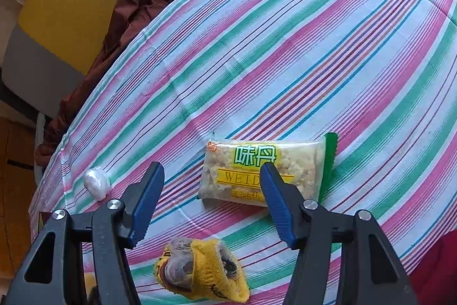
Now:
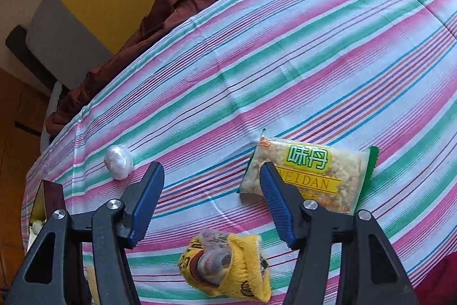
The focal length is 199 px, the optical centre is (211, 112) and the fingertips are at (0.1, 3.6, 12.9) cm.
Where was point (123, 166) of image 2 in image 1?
[98, 188]
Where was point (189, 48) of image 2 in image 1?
[142, 62]
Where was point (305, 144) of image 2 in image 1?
[251, 143]
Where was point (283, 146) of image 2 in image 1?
[230, 148]
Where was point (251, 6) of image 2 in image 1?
[194, 7]
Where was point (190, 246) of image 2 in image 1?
[163, 255]
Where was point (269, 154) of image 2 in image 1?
[217, 158]
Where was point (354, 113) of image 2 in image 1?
[306, 98]
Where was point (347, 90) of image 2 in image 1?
[297, 75]
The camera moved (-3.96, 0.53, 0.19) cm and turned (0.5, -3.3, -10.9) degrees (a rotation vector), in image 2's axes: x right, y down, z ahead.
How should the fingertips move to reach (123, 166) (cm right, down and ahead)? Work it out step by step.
Same point in image 1: (98, 188)
Lens distortion: too large to triangulate
Depth by eye ≈ 20.7 cm
Right of the camera ≈ -10.2 cm
Down from the camera ≈ 6.2 cm
Offset = (right, down, depth) - fingertips = (-10.2, 6.2, 20.7) - (0.1, 3.6, 12.9) = (-10.3, 2.6, 7.8) cm
Between the fingers? no
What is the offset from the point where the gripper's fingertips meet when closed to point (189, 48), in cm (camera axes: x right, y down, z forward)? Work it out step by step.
Same point in image 1: (142, 62)
Lens distortion: too large to triangulate
Depth by eye ≈ 28.9 cm
Right of the camera ≈ -3.3 cm
Down from the camera ≈ -9.6 cm
Offset = (right, down, depth) - fingertips = (-3.3, -9.6, 28.9) - (0.1, 3.6, 12.9) = (-3.4, -13.2, 16.0) cm
Between the fingers? no
